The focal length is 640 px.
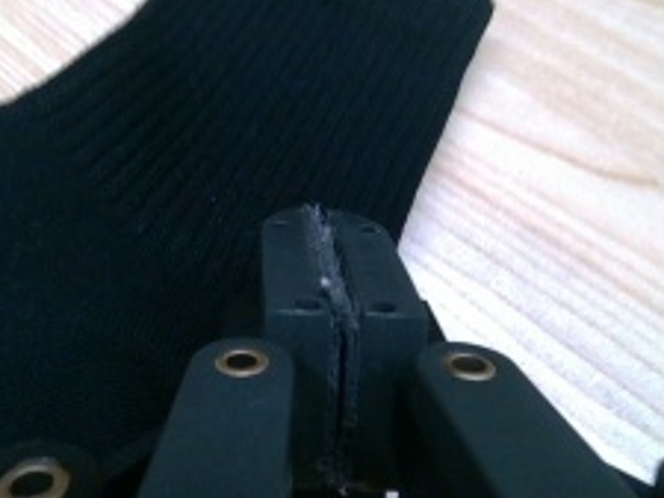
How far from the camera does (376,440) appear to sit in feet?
0.264

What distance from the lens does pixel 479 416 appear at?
0.065 m

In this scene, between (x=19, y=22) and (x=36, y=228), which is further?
(x=19, y=22)

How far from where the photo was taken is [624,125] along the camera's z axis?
0.166 meters

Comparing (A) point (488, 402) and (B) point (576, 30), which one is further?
(B) point (576, 30)

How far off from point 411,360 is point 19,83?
0.118 m

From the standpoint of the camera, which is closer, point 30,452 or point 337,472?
point 30,452

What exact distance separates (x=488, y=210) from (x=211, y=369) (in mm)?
96

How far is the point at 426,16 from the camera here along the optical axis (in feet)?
0.526

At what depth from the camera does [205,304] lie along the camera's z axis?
9.9 cm

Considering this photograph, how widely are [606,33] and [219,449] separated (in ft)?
0.545

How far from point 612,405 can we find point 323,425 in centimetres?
7.7

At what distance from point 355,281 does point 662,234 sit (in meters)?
0.100

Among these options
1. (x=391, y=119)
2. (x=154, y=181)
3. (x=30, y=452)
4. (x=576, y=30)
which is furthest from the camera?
(x=576, y=30)

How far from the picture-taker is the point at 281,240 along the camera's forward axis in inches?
3.63

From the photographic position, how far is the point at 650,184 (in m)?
0.159

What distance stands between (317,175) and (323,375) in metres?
0.051

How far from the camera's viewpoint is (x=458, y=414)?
65mm

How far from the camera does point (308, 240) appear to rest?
0.305ft

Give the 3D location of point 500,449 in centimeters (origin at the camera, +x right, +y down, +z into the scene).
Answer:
(1.5, 1.8, 6.1)

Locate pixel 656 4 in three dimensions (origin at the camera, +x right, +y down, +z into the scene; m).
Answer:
(0.090, -0.068, 0.187)

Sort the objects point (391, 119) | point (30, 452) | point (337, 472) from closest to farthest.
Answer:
point (30, 452) < point (337, 472) < point (391, 119)

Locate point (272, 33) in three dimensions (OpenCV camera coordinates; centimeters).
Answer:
(-1.4, -5.0, 14.7)
